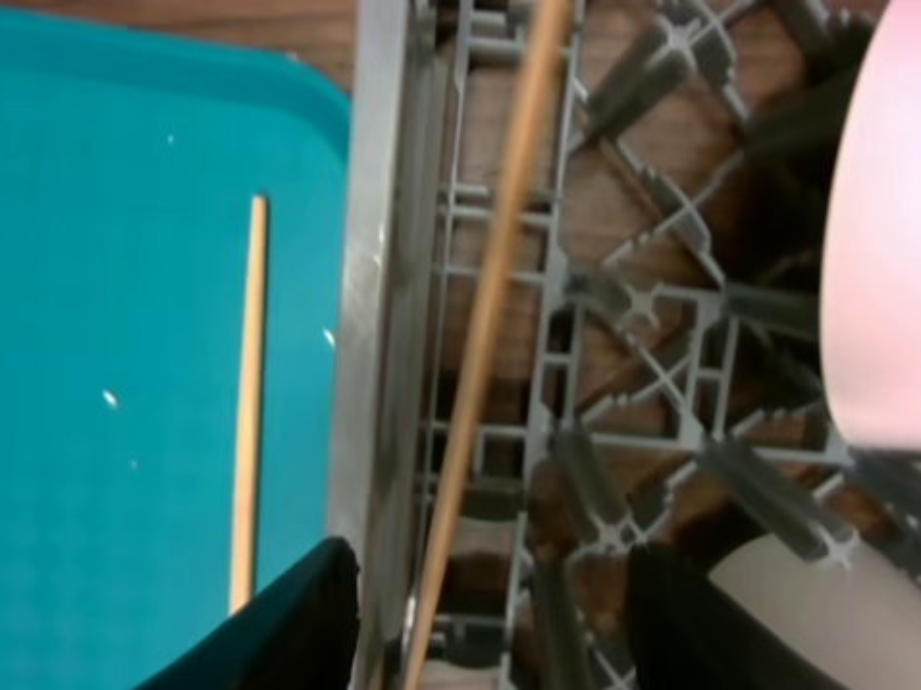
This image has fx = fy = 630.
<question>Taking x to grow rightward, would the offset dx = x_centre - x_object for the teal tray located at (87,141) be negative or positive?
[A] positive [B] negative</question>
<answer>[A]</answer>
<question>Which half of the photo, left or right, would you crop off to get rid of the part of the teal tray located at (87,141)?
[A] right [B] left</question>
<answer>[B]</answer>
